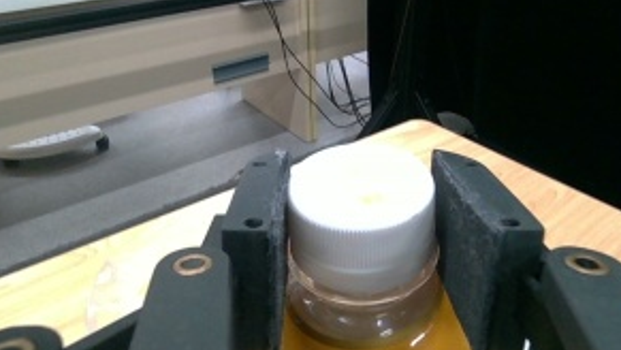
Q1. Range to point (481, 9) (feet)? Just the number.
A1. 5.0

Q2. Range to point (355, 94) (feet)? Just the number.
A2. 6.7

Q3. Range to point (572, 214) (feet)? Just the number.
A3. 1.7

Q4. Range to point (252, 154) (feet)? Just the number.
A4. 6.1

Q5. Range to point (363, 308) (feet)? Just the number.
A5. 0.3

